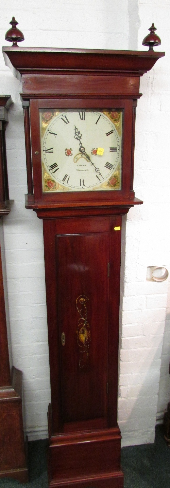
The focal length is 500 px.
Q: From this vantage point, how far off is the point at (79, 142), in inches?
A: Approximately 77.4 in
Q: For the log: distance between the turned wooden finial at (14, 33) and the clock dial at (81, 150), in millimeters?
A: Approximately 486 mm
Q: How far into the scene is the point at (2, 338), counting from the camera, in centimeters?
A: Approximately 231.7 cm
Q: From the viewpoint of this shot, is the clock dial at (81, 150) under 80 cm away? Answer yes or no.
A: No
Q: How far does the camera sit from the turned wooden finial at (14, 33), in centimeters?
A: Approximately 175.3 cm
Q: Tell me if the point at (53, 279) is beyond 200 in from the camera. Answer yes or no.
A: No
